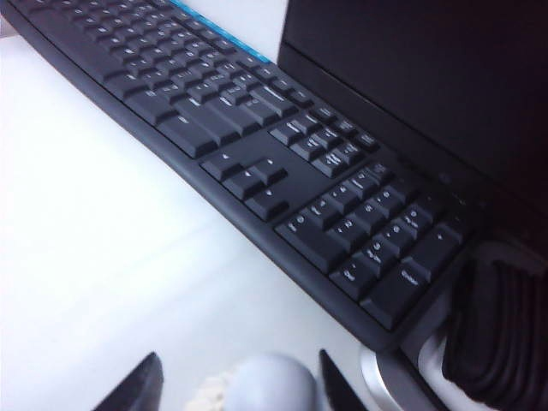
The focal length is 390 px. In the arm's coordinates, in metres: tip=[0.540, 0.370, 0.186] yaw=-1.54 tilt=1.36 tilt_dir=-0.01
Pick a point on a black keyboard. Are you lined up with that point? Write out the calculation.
Black keyboard: at (257, 163)
Spot straight below the gripper: (235, 380)
Error right in the image: about 0.002 m
Error up in the image: about 0.145 m
Image right, in the arm's axes = (cos(yaw), sin(yaw)) = (cos(-1.54), sin(-1.54)) = (0.031, -1.000)
Image up, in the arm's axes = (-sin(yaw), cos(yaw)) = (1.000, 0.031)
Move = error right * image right + error up * image up = 0.002 * (0.031, -1.000) + 0.145 * (1.000, 0.031) = (0.145, 0.002) m
New position = tip + move = (0.540, 0.370) + (0.145, 0.002) = (0.685, 0.372) m
Length of the move = sqrt(0.145^2 + 0.002^2) = 0.145 m
Lined up (within 0.02 m)? 0.145 >= 0.02, so no
